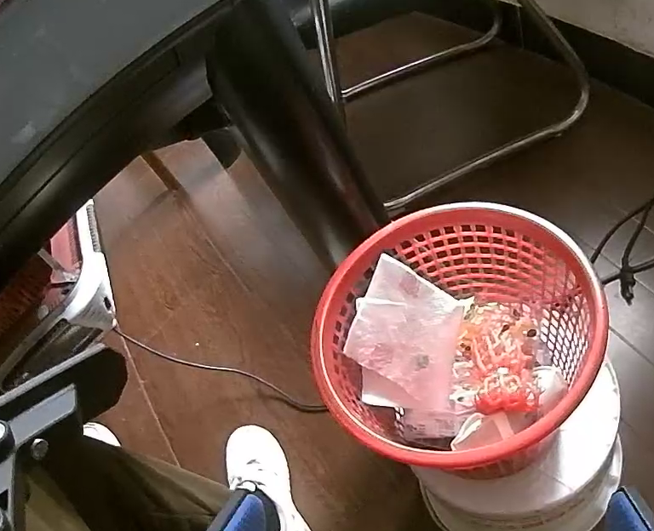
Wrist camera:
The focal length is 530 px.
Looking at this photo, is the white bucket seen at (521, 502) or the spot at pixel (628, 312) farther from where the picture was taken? the spot at pixel (628, 312)
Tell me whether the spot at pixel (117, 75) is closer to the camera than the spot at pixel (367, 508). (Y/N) Y
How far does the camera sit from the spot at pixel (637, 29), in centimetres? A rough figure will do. 85 cm
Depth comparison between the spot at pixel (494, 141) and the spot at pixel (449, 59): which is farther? the spot at pixel (449, 59)
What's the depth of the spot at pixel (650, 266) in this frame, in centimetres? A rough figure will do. 74 cm
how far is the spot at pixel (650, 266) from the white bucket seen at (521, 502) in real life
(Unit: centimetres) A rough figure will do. 52 cm
